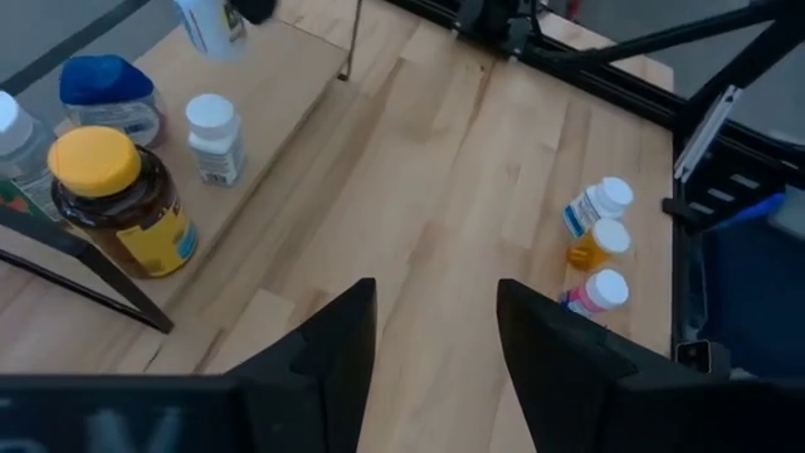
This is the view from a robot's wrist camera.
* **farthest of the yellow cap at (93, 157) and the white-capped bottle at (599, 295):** white-capped bottle
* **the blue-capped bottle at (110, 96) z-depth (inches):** 14
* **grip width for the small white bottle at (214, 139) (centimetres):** 4
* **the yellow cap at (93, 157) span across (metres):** 0.05
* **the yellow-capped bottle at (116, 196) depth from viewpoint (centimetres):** 27
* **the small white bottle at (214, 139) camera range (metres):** 0.36
